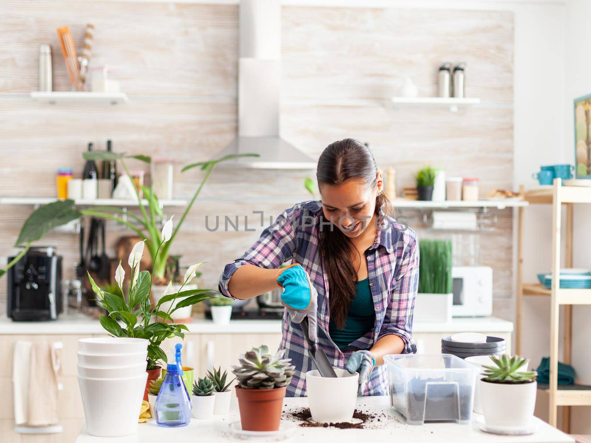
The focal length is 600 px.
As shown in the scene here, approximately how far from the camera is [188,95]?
11.3 feet

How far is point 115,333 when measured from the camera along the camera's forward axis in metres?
1.42

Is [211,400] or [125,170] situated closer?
[211,400]

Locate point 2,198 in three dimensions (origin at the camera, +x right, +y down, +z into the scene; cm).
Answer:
(-158, -13, 330)

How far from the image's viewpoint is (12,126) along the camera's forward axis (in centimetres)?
337

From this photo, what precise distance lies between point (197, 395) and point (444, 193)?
2.32m

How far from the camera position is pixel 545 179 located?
319 cm

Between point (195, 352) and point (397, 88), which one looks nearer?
point (195, 352)

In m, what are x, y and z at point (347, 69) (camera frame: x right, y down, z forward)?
(0.30, -0.88, 3.48)

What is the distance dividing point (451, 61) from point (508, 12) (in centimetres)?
45

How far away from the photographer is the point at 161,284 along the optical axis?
9.97ft

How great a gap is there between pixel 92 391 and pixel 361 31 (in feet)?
9.09

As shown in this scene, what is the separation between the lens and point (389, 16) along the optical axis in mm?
3490

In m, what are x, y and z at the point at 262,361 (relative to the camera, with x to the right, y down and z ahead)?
(-0.07, 0.30, 1.29)

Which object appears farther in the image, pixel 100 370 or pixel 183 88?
pixel 183 88

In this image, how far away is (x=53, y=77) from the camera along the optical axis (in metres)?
3.38

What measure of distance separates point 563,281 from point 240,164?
1.76m

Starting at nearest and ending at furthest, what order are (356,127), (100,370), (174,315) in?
(100,370) < (174,315) < (356,127)

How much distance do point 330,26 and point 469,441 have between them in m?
2.74

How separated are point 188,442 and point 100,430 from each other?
0.20 metres

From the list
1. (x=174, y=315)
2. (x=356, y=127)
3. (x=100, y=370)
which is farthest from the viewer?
(x=356, y=127)

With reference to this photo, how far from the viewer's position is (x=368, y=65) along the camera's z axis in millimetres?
3492

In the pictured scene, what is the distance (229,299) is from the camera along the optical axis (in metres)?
3.01
